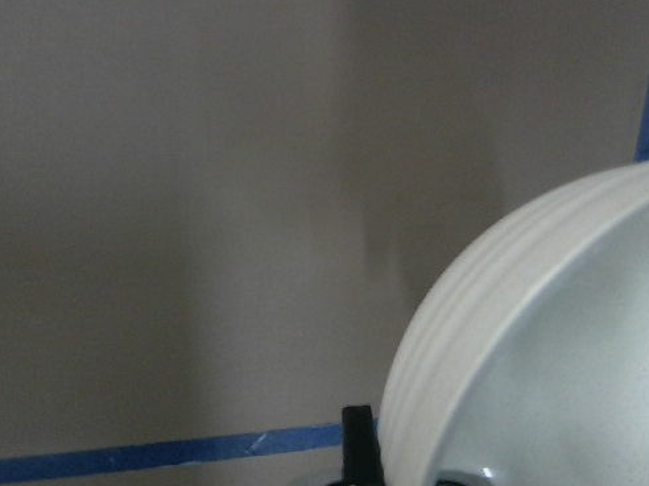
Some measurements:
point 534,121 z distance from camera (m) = 0.205
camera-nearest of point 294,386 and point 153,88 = point 153,88
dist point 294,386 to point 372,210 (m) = 0.068
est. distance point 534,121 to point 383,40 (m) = 0.060
